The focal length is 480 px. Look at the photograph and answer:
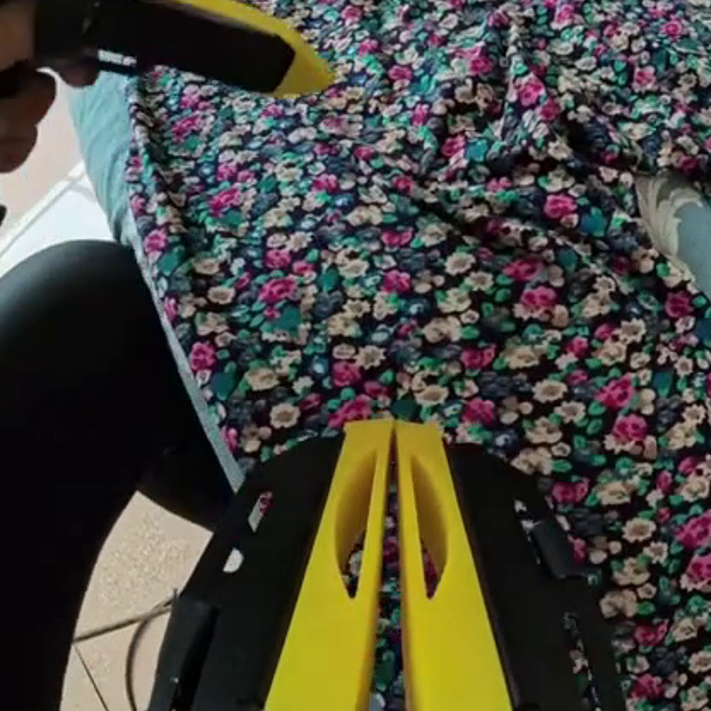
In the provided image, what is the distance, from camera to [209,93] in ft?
1.12

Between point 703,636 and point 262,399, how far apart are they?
0.27 metres

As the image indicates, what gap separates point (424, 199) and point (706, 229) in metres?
0.17

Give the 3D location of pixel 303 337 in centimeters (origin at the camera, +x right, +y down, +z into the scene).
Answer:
(-2.9, -1.0, 26.6)

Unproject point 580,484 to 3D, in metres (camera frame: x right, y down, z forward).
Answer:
(0.113, 0.062, 0.218)

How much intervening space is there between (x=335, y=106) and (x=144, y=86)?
0.17m

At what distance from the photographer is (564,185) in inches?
9.86

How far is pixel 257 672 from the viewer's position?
5.8 centimetres

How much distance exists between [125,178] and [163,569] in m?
0.78

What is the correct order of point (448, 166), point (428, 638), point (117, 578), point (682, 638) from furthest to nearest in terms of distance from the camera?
1. point (117, 578)
2. point (448, 166)
3. point (682, 638)
4. point (428, 638)

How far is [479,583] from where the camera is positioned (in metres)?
0.07

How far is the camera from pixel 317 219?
29.1 cm

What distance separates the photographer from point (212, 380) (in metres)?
0.26

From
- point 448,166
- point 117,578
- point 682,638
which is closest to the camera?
point 682,638

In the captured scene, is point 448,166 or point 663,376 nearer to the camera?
point 663,376

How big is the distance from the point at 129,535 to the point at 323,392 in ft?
2.70

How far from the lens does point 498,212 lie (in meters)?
0.27

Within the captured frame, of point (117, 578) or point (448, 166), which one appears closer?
point (448, 166)

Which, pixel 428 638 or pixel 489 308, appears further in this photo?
pixel 489 308

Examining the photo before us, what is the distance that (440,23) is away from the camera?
31.9 cm

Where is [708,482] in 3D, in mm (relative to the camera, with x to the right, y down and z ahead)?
(184, 59, 201)

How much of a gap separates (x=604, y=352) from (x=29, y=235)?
156.4cm

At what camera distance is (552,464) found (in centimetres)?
22.5
